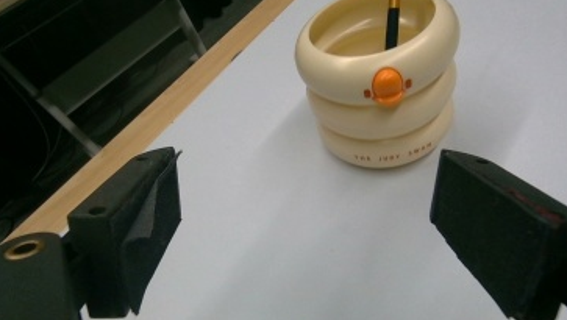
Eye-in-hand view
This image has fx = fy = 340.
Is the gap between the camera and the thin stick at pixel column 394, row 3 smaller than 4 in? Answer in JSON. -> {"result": false}
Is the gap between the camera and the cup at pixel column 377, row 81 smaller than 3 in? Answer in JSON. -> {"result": false}
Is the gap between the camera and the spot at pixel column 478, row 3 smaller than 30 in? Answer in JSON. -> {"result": true}
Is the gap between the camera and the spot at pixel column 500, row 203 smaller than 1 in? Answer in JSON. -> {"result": false}
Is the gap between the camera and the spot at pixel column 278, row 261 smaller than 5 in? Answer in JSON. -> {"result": false}
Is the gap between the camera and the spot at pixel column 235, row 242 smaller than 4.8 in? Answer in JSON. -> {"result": false}
